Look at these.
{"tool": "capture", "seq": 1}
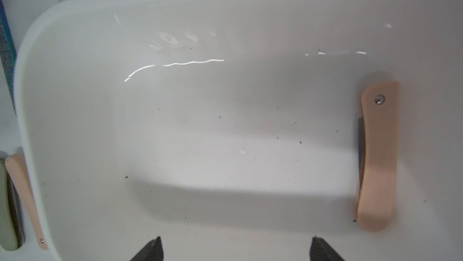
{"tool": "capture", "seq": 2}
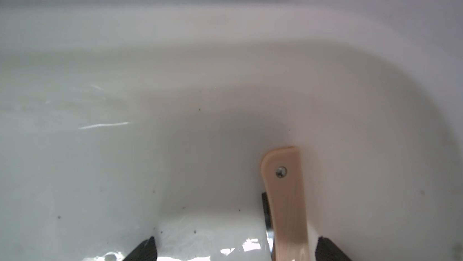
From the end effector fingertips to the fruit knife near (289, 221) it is 30 mm.
